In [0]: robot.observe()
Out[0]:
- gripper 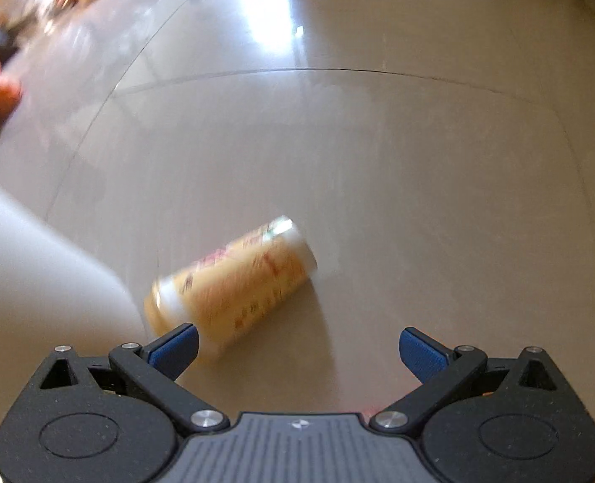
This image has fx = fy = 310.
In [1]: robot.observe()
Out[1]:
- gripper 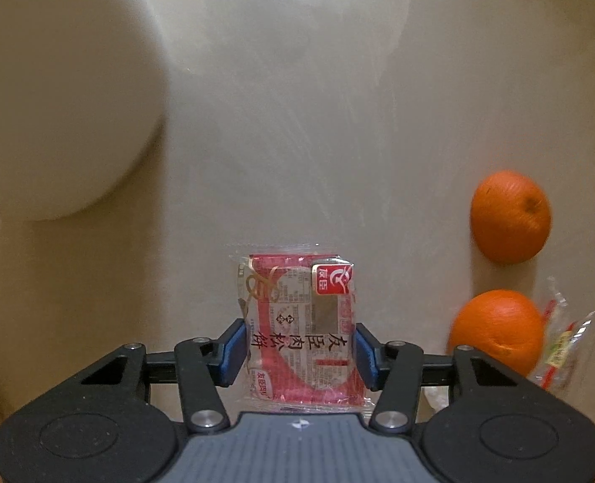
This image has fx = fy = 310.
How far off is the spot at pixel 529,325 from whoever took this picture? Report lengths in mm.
180 mm.
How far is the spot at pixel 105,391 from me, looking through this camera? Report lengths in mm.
59 mm.
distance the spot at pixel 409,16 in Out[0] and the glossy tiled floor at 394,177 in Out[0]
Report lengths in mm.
364 mm.
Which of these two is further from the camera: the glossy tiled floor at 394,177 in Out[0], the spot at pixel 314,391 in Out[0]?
The glossy tiled floor at 394,177 in Out[0].
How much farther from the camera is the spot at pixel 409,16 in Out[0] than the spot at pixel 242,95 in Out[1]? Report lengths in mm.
213 mm.
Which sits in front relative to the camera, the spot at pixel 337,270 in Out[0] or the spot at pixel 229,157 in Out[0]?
The spot at pixel 337,270 in Out[0].
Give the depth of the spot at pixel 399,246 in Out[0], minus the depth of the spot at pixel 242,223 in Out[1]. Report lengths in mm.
72 mm.
